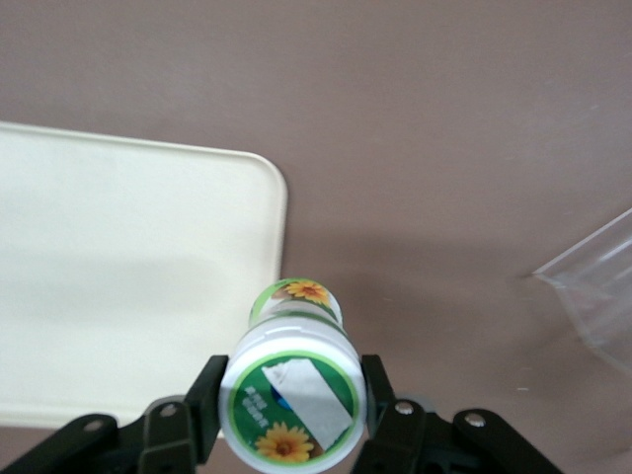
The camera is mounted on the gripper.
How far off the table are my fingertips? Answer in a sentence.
The tool tip's height over the table is 7.7 in.
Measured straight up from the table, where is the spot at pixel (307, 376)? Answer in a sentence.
The spot at pixel (307, 376) is 8.6 in above the table.
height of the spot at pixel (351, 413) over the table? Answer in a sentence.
Measured up from the table, the spot at pixel (351, 413) is at 8.6 in.
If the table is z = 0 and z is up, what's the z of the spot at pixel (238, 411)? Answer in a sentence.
The spot at pixel (238, 411) is 8.6 in above the table.
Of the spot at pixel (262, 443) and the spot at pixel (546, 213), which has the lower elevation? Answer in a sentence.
Of the spot at pixel (262, 443) and the spot at pixel (546, 213), the spot at pixel (546, 213) is lower.
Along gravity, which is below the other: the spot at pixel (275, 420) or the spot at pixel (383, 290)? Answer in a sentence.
Of the spot at pixel (275, 420) and the spot at pixel (383, 290), the spot at pixel (383, 290) is lower.
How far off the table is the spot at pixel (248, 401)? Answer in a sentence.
Relative to the table, the height of the spot at pixel (248, 401) is 8.6 in.
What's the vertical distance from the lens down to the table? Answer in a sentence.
The camera is 13.3 in above the table.
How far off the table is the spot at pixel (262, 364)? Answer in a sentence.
Relative to the table, the height of the spot at pixel (262, 364) is 8.5 in.
